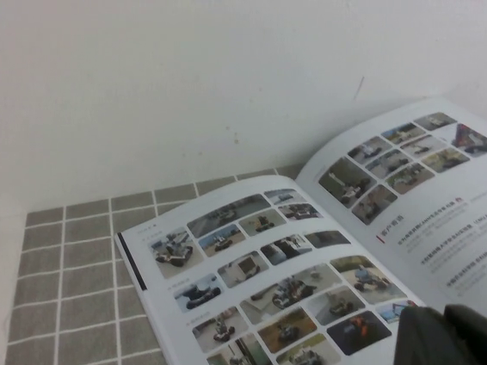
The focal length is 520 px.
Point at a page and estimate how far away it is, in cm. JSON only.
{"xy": [274, 310], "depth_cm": 42.5}
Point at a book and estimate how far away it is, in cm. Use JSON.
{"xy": [274, 281], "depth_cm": 44.9}
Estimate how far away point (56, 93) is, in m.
0.49
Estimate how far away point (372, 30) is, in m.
0.54
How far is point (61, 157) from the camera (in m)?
0.54
